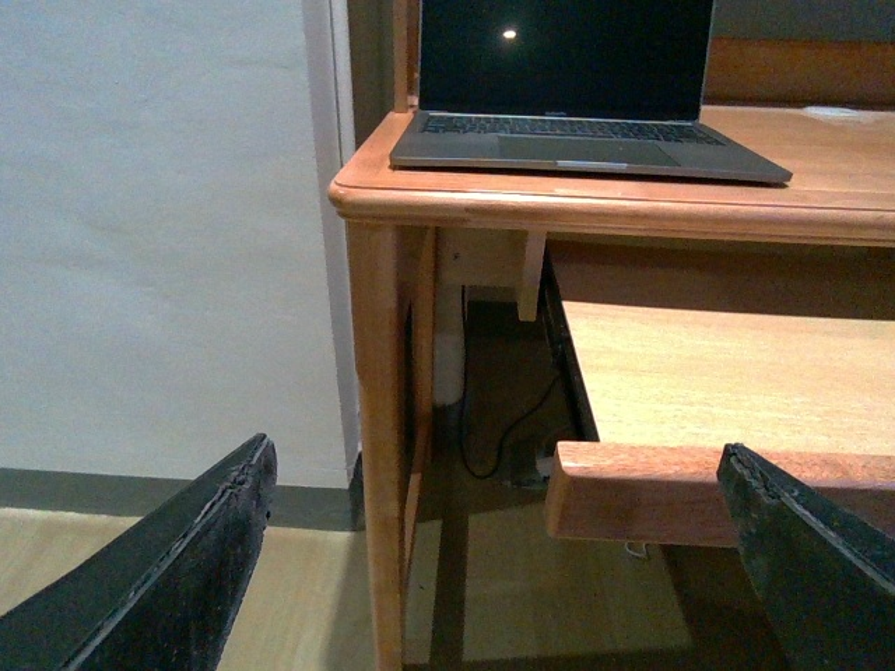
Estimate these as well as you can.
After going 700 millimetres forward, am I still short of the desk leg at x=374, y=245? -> No.
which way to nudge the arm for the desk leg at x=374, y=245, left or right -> Left.
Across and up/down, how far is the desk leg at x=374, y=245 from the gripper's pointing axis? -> Left by 61 millimetres, down by 72 millimetres.
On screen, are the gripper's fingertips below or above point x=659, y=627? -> Above.
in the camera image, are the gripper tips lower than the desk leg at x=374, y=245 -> Yes.
